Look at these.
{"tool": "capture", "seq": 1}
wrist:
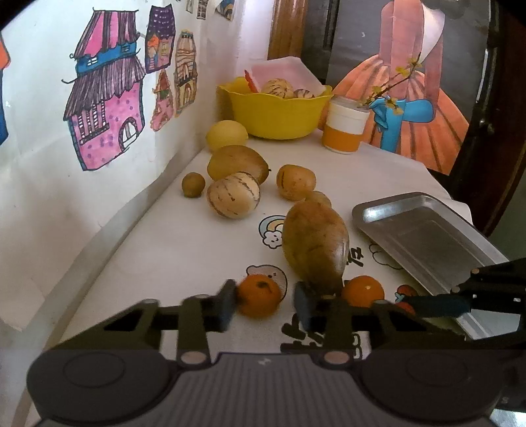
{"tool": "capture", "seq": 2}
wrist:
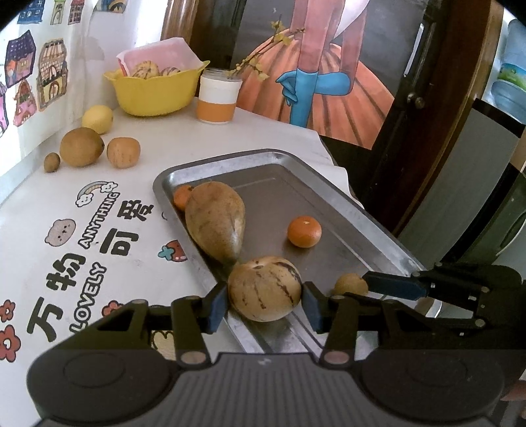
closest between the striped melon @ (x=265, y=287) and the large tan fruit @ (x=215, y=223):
the striped melon
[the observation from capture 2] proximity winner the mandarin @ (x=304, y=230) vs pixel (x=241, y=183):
the mandarin @ (x=304, y=230)
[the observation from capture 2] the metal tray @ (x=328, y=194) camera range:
30 centimeters
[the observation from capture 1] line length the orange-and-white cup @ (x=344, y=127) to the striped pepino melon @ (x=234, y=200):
31 centimeters
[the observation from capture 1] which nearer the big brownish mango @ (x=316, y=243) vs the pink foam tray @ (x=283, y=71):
the big brownish mango
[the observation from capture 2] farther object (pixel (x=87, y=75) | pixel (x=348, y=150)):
pixel (x=348, y=150)
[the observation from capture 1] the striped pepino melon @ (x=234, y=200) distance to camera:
21 centimeters
